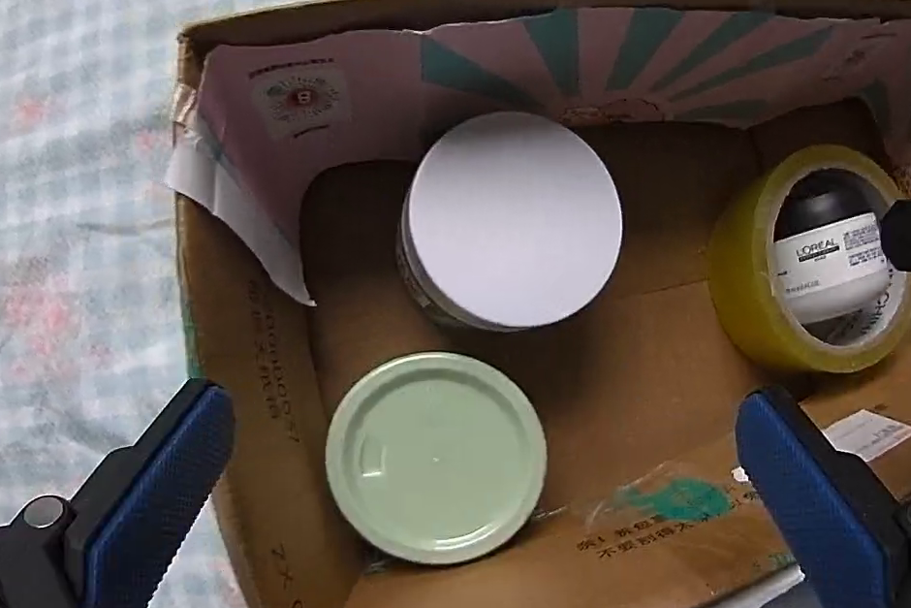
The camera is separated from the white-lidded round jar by 7.0 inches.
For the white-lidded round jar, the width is 2.7 inches.
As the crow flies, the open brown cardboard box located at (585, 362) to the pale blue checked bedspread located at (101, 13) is 11.2 inches.
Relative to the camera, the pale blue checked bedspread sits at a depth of 9.4 inches.
